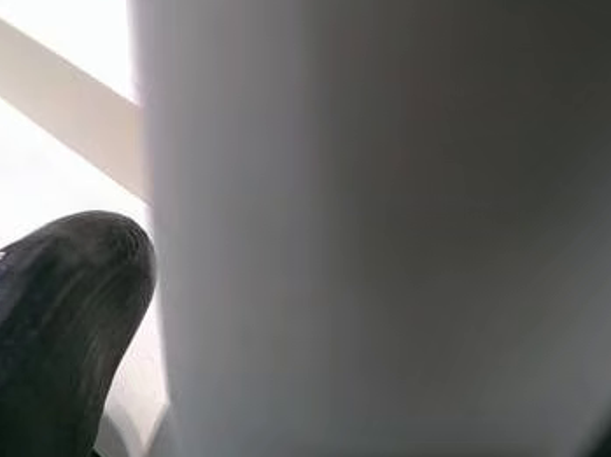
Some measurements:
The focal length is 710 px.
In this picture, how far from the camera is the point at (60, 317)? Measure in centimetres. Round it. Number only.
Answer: 7
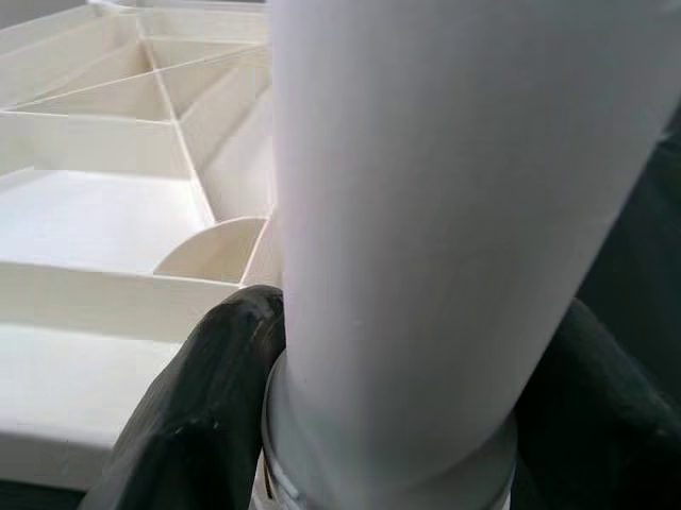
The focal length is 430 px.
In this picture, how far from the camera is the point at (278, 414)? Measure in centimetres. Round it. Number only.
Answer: 7
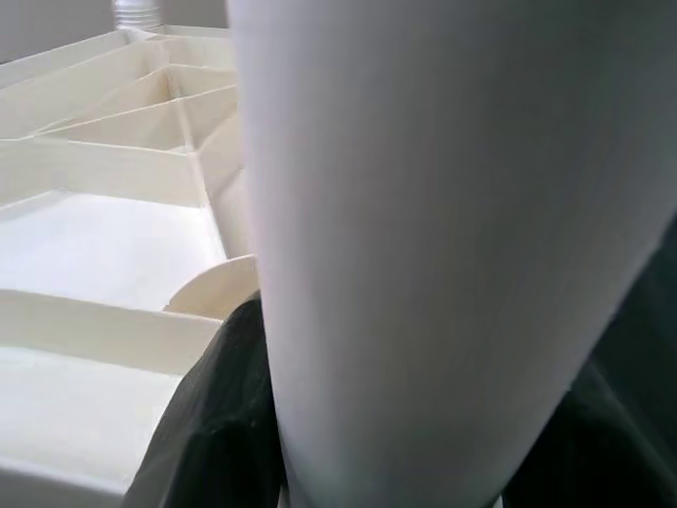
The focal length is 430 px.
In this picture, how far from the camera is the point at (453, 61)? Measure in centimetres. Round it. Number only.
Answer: 4
